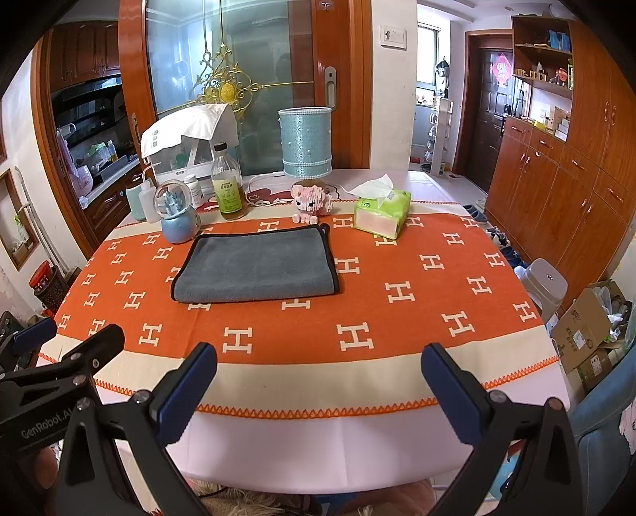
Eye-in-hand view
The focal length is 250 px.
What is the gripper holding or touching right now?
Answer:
Nothing
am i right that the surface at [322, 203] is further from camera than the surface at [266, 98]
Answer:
No
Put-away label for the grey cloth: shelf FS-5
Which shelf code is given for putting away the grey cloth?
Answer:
The grey cloth goes on shelf FS-5.
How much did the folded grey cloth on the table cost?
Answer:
Can't tell from the photo
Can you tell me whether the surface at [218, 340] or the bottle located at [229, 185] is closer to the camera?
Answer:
Measured from the camera, the closer of the surface at [218, 340] and the bottle located at [229, 185] is the surface at [218, 340].
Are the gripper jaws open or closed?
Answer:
The gripper jaws are open.
